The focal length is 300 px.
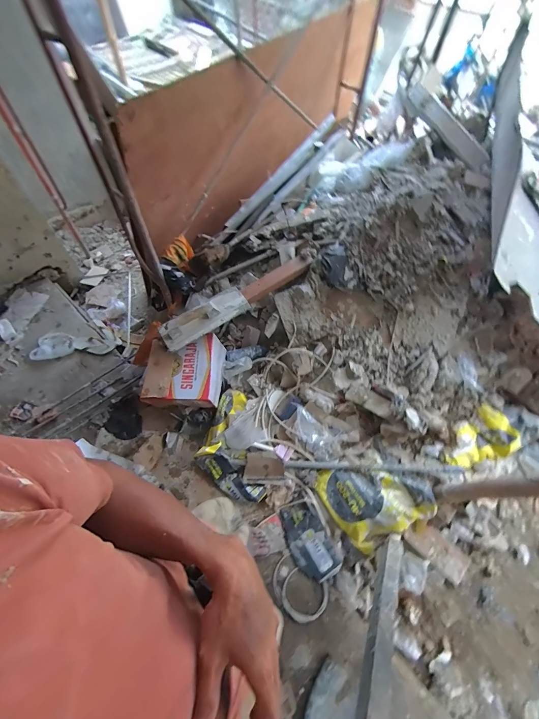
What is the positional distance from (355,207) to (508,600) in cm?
190.4

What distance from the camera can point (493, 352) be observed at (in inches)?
53.83

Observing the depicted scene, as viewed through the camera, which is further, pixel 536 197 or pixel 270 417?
pixel 536 197

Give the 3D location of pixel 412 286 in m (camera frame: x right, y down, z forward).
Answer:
(0.626, -0.322, 1.294)

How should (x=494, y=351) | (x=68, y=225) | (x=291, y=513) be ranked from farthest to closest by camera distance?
(x=68, y=225)
(x=494, y=351)
(x=291, y=513)

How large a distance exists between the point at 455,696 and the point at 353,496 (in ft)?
2.551

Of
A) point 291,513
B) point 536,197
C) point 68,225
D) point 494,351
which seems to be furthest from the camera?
point 68,225

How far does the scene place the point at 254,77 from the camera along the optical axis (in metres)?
1.244

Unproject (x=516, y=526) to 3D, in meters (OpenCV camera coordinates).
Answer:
(1.119, 0.755, 1.341)

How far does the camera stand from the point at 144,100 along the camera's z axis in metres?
1.023

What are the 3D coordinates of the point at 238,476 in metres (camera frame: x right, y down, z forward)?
(-0.137, 0.520, 1.319)

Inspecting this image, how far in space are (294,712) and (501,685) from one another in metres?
0.827

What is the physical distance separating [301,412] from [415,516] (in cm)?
62.3

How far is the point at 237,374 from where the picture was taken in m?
1.428

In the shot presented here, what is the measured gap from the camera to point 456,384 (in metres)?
1.365

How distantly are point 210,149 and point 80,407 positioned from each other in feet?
4.620

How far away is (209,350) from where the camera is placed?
123.9cm

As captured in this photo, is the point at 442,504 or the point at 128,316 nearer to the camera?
the point at 442,504

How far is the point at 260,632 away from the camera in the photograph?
29.8cm

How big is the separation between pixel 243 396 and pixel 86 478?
1130mm

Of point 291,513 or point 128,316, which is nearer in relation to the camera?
point 291,513

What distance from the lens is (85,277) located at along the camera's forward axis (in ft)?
6.840

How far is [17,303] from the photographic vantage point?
1.750 m
